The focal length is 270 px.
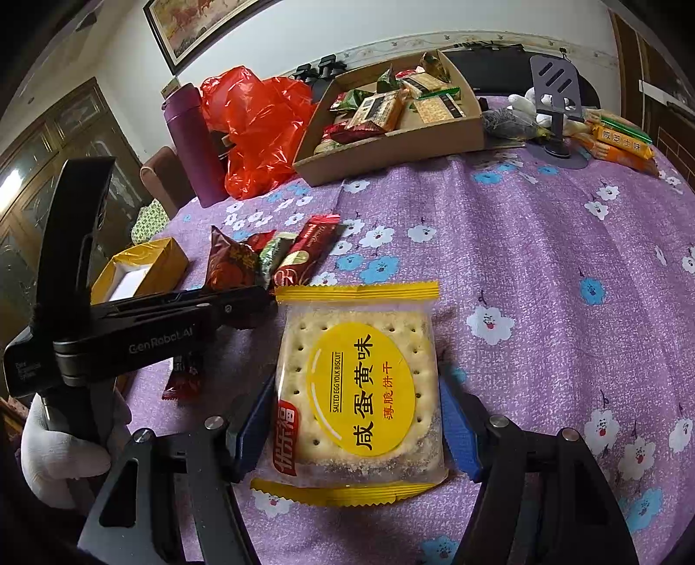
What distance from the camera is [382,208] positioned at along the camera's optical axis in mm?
211

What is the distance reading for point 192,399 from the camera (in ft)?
0.519

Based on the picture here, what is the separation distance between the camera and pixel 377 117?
0.259 m

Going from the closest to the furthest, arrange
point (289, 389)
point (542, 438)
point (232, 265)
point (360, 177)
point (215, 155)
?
point (542, 438) < point (289, 389) < point (232, 265) < point (360, 177) < point (215, 155)

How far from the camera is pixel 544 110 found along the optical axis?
0.585 feet

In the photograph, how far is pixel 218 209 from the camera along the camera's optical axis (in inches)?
13.89

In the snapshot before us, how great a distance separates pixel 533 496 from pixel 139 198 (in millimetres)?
3646

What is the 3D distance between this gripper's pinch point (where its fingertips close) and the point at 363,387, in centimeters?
3.2

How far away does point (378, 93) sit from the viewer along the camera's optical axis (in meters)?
0.299

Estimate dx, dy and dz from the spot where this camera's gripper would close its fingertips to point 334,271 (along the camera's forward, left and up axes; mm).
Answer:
(62, 15, 56)

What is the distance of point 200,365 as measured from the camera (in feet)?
0.567

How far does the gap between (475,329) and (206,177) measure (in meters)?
0.437

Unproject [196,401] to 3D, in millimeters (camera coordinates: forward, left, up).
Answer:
(156, 112, -72)

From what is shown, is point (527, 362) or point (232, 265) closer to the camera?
point (527, 362)

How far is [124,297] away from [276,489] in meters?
0.400

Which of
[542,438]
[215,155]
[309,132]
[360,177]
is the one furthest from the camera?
[215,155]

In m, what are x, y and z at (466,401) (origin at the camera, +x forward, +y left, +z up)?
(0.084, -0.040, -0.036)

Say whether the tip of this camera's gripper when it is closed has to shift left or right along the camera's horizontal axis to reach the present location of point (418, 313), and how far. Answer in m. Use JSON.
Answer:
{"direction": "right", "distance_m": 0.028}

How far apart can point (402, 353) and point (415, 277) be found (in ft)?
0.234

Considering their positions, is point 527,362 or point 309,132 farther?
point 309,132

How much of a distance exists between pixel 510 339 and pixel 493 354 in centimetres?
1.3

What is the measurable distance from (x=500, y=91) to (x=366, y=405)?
4.632 ft

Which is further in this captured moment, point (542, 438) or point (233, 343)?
point (233, 343)

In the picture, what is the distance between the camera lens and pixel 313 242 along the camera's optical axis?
0.654 feet

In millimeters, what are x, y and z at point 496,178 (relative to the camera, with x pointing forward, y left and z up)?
(195, -126, 107)

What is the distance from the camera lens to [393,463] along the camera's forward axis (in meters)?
0.082

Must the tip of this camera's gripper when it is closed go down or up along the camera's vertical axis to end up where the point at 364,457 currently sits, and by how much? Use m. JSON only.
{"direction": "down", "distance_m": 0.020}
